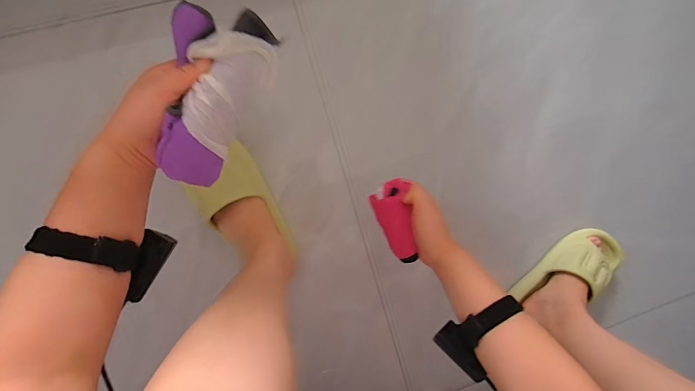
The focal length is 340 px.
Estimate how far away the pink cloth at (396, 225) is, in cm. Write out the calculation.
Endpoints: (396, 178), (404, 262)
Actual size: about 11.2 cm
Apparent size = sqrt((404 - 396)^2 + (262 - 178)^2) = 84 px
Distance = focal length * actual size / apparent size = 340 * 11.2 / 84 = 45.3 cm
